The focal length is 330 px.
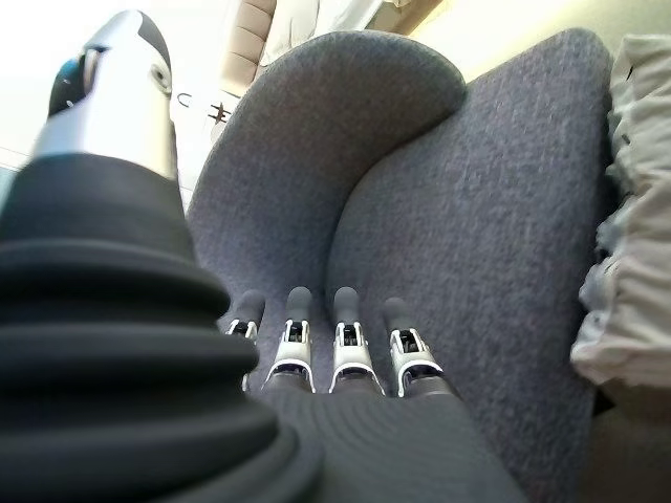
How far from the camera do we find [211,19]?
1915mm

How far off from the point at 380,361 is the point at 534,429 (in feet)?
0.743

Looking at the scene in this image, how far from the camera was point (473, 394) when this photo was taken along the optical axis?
38.3 centimetres

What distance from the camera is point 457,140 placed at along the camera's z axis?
535mm

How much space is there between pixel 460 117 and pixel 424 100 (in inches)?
2.89

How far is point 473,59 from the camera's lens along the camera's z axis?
1139mm

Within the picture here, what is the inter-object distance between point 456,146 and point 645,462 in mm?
556

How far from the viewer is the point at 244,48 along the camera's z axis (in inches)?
77.29

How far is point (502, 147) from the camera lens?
1.496 ft

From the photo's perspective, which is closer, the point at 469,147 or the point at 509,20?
the point at 469,147

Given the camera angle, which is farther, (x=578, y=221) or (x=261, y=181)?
(x=261, y=181)

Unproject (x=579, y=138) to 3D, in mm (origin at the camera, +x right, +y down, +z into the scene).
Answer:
(321, -115, 397)

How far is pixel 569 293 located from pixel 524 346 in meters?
0.080

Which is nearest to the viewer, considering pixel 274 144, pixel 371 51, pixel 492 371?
pixel 492 371

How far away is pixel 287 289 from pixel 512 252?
0.498 metres

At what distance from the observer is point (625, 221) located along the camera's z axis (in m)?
0.350

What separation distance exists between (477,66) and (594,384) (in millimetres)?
1074

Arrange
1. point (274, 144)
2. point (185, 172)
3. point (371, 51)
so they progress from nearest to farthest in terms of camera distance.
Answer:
point (371, 51) → point (274, 144) → point (185, 172)

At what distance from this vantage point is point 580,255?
382 mm

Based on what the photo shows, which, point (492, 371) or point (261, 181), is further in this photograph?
point (261, 181)

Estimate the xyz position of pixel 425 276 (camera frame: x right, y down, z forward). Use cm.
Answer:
(17.5, 6.4, 50.1)

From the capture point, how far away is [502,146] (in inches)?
17.98

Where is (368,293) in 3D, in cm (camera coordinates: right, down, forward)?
(11.0, 11.4, 62.5)
